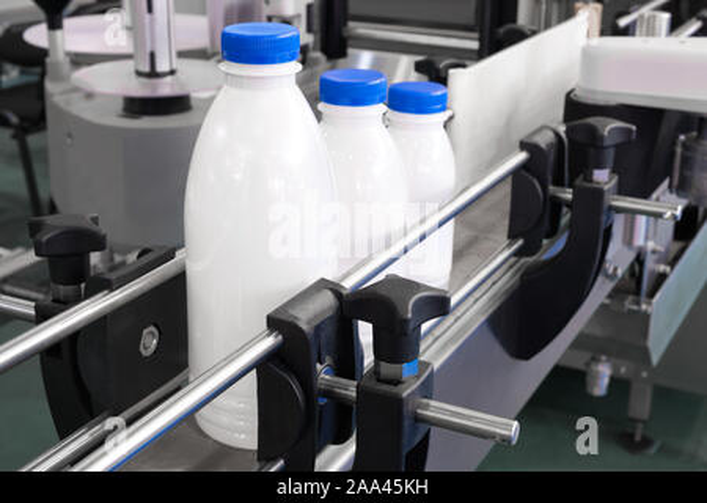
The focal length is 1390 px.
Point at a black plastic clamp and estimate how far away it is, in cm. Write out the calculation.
Position in the image: (582, 244)
Endpoints: (522, 357), (594, 118)
Size in pixels = sqrt((594 - 522)^2 + (357 - 118)^2) = 250 px
Actual size: about 19.6 cm
Distance = focal length * actual size / size in pixels = 1390 * 19.6 / 250 = 109.0 cm
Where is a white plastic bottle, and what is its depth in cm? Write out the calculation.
Position in the image: (253, 212)
Endpoints: (225, 442), (272, 24)
Size in pixels = sqrt((272 - 225)^2 + (442 - 24)^2) = 421 px
Actual size: about 22.8 cm
Distance = focal length * actual size / size in pixels = 1390 * 22.8 / 421 = 75.3 cm
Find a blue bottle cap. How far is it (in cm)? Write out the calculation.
Position in the image: (260, 43)
Endpoints: (222, 43), (299, 43)
Size in pixels = 299 - 222 = 77 px
Actual size: about 4.1 cm
Distance = focal length * actual size / size in pixels = 1390 * 4.1 / 77 = 74.0 cm
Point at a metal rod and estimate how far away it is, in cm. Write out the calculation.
Position in the image: (272, 340)
Endpoints: (77, 469), (527, 154)
Size in pixels = sqrt((527 - 77)^2 + (469 - 154)^2) = 549 px
Actual size: about 27.4 cm
Distance = focal length * actual size / size in pixels = 1390 * 27.4 / 549 = 69.4 cm
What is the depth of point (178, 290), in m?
0.820
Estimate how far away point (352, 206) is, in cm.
85.2
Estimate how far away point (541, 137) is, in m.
1.069
